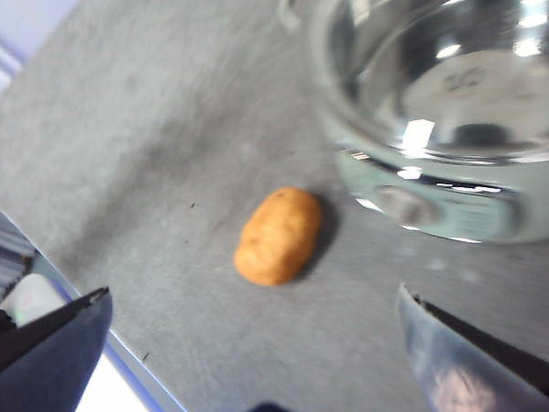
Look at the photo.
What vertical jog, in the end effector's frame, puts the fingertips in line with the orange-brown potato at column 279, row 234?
down 6.2 cm
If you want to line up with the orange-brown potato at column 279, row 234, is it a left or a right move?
right
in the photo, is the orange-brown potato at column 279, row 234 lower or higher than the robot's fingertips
higher
